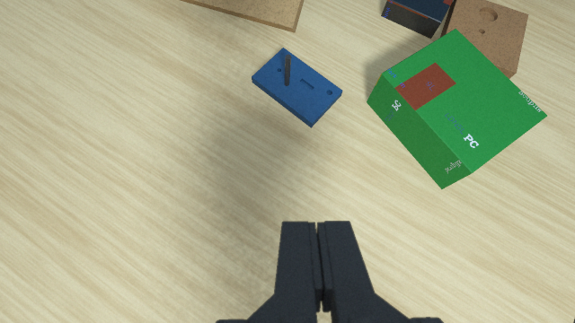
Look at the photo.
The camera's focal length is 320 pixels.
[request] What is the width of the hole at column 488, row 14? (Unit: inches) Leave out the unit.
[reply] 0.8
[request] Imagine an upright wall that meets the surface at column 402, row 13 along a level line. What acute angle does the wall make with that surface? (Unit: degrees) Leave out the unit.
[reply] 0
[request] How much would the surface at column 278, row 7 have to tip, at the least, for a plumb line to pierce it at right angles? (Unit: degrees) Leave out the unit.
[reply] 32
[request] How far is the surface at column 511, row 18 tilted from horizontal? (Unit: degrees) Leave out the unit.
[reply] 0
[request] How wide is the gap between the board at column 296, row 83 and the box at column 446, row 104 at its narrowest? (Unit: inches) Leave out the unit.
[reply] 1.0
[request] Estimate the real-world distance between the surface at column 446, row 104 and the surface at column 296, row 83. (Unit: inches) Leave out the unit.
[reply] 5.2
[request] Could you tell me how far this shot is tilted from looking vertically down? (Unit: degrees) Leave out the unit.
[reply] 20
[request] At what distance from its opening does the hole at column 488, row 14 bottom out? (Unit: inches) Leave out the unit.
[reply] 0.2
